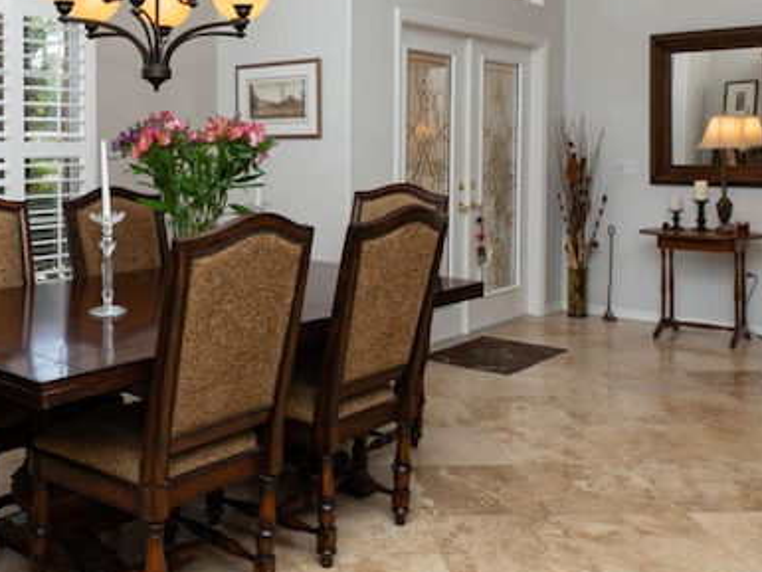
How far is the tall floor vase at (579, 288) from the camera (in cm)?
609.0
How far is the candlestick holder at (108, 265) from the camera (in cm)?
264.8
